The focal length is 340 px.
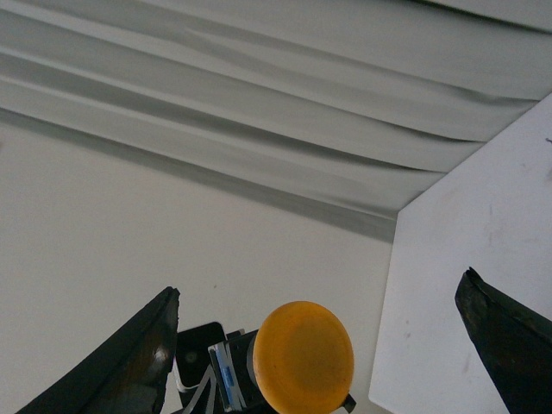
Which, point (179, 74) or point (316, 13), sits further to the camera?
point (179, 74)

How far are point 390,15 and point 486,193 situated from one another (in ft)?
1.094

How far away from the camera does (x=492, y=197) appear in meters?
0.542

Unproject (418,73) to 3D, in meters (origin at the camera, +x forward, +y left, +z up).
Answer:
(0.457, -0.190, 0.184)

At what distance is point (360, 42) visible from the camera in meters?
0.428

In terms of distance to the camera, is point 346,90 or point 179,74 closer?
point 346,90

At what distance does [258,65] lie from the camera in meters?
0.517

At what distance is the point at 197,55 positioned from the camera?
523 millimetres

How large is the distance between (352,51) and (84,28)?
407mm

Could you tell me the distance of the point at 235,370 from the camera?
0.132 m

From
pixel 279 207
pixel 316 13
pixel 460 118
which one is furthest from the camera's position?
pixel 279 207

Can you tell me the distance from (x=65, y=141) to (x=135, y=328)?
106.1cm

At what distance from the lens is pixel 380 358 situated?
79.4 centimetres

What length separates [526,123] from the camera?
19.76 inches

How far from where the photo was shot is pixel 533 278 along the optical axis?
0.420 meters

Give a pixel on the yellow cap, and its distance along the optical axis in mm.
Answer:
(302, 357), 102 mm

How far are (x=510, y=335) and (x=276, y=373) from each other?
0.199 feet

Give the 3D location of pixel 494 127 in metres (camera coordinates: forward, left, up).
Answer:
(0.548, -0.351, 0.135)
